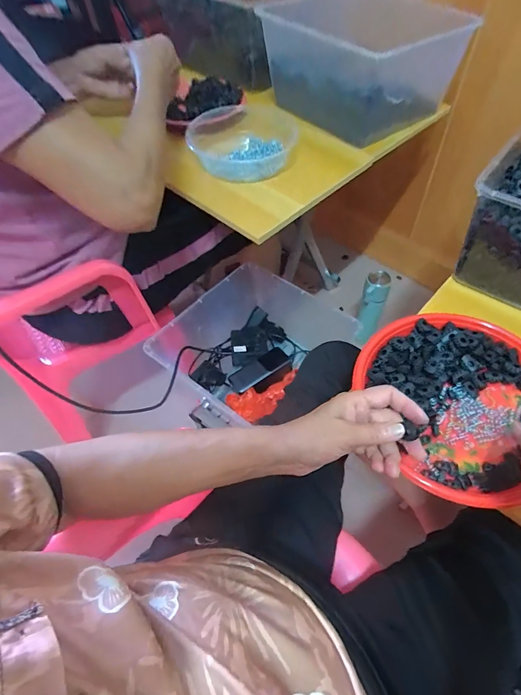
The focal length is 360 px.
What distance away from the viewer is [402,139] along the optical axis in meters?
0.71

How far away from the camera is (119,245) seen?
2.109ft

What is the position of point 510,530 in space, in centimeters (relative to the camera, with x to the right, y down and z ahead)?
(31.8, 23.3, 40.0)

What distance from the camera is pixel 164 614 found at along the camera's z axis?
10.22 inches

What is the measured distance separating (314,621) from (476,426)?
264mm

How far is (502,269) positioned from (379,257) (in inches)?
34.76

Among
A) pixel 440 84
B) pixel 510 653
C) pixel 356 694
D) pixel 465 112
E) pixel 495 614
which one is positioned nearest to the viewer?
pixel 356 694

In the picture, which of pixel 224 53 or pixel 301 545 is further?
pixel 224 53

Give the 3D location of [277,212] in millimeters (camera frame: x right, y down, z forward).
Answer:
(39, -242, 692)

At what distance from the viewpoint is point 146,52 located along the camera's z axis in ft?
1.99

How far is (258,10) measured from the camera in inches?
28.46

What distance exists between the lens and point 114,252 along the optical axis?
64.7 centimetres

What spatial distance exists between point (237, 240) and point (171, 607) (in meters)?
0.66

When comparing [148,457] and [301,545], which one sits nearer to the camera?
[148,457]

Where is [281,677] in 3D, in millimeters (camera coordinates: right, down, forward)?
(17, 248, 242)

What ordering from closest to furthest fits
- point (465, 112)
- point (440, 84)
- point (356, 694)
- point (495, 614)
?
1. point (356, 694)
2. point (495, 614)
3. point (440, 84)
4. point (465, 112)

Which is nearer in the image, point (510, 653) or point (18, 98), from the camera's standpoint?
point (510, 653)

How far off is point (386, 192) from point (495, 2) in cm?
42.8

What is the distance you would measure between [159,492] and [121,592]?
94 mm

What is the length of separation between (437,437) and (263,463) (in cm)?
19.9

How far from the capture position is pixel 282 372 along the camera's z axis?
731mm

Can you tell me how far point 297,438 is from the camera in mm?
301

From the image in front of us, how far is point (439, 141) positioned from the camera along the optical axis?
95.3 centimetres
